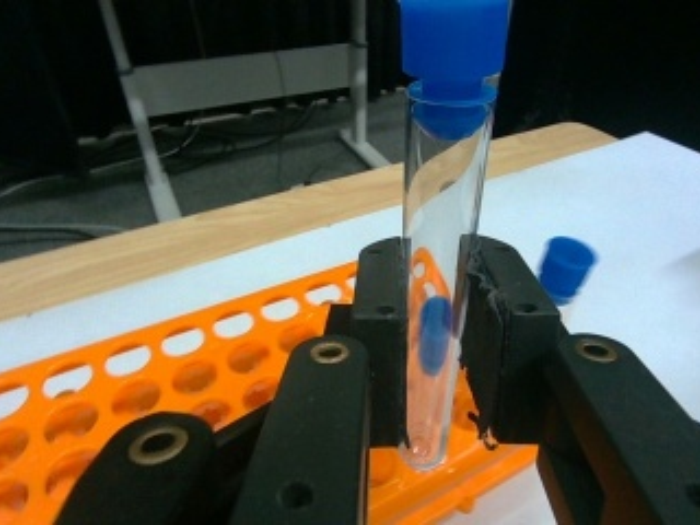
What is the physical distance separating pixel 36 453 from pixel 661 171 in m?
0.516

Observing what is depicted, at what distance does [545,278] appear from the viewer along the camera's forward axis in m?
0.151

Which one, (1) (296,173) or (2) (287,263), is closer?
(2) (287,263)

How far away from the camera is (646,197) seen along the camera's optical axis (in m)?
0.401

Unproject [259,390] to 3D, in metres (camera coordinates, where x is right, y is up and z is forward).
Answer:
(-0.036, -0.052, 0.196)

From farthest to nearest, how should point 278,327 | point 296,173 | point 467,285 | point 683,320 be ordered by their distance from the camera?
point 296,173 → point 683,320 → point 278,327 → point 467,285

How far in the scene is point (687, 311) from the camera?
289mm

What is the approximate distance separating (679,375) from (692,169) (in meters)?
0.289

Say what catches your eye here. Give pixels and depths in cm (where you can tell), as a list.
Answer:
- clear test tube (447, 197)
- orange rack (145, 379): 20.0 cm

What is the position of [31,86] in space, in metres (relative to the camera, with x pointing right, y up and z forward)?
(-0.834, 0.464, 1.317)

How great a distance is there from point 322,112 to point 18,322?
202.5 cm

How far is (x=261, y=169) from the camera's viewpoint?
1774 mm

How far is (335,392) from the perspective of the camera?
63 millimetres

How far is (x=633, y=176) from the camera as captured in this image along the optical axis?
1.416 ft

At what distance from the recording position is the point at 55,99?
1.316 meters

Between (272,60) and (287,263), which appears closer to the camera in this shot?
(287,263)

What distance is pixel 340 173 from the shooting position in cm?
173.5

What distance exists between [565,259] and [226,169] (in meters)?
1.738
